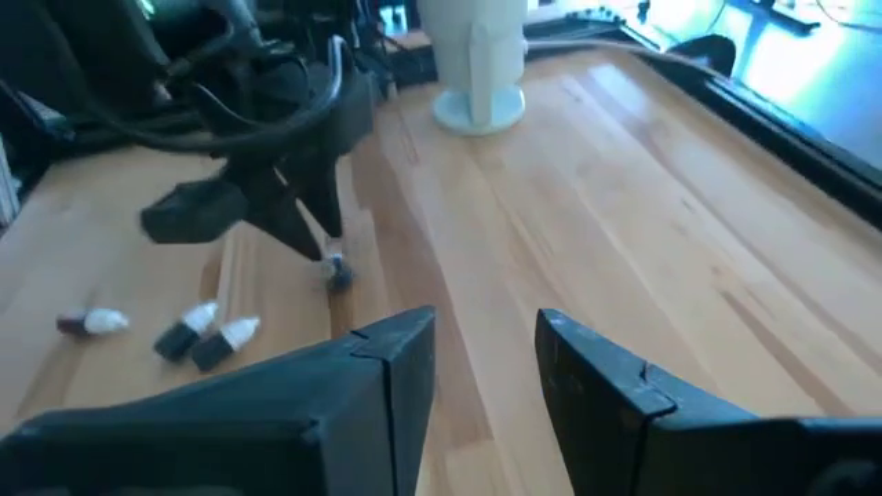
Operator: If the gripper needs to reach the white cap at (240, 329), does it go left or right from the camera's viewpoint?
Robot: Left
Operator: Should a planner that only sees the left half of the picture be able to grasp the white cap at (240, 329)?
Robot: Yes
